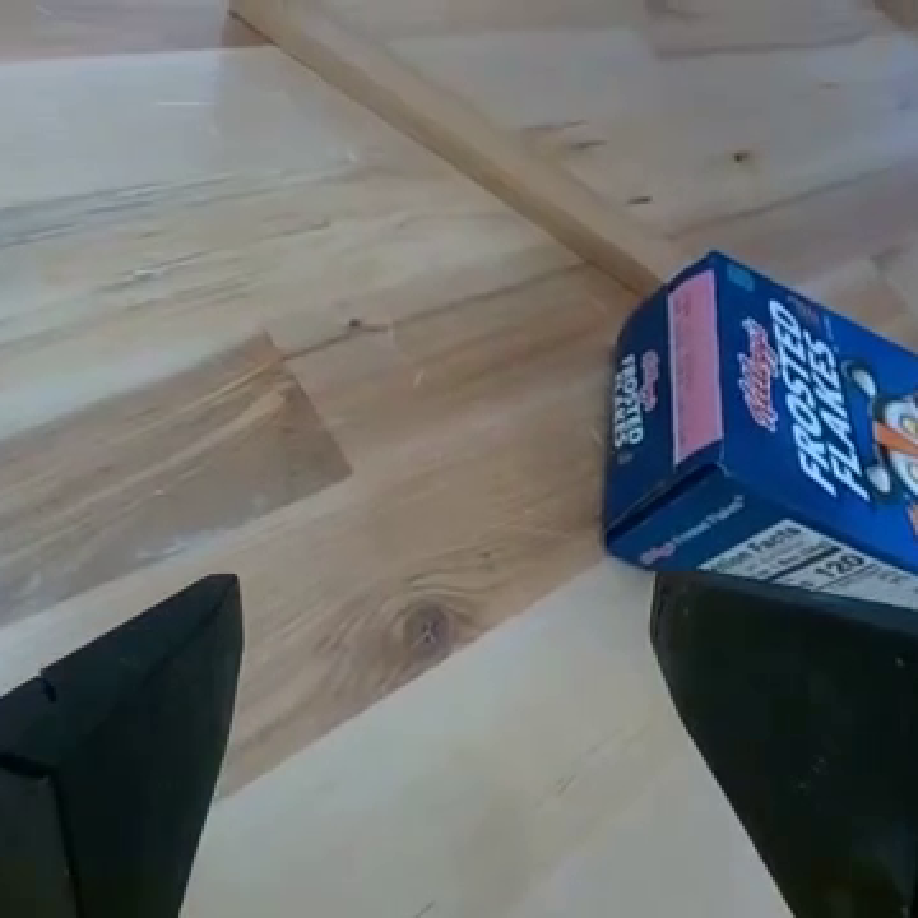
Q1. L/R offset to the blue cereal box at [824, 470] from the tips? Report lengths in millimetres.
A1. 91 mm right

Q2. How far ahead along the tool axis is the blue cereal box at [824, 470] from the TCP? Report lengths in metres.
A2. about 0.075 m

